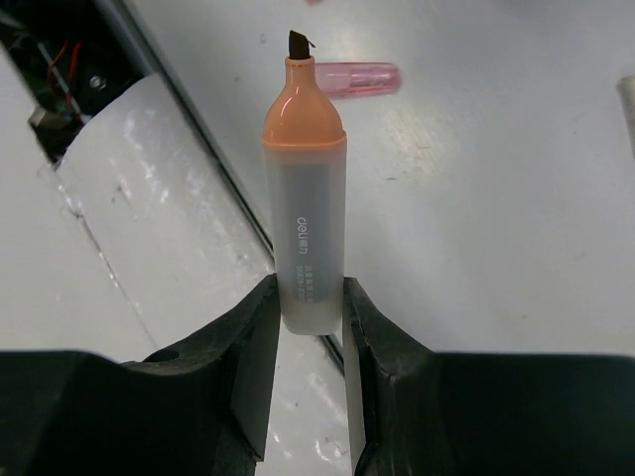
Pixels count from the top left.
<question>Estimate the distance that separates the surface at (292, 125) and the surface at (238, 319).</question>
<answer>roughly 5.1 centimetres</answer>
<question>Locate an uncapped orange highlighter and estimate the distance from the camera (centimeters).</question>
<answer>(306, 188), 10.9 centimetres</answer>
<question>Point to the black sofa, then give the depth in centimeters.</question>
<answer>black sofa not visible</answer>
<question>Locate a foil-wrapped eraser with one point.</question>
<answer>not in this picture</answer>
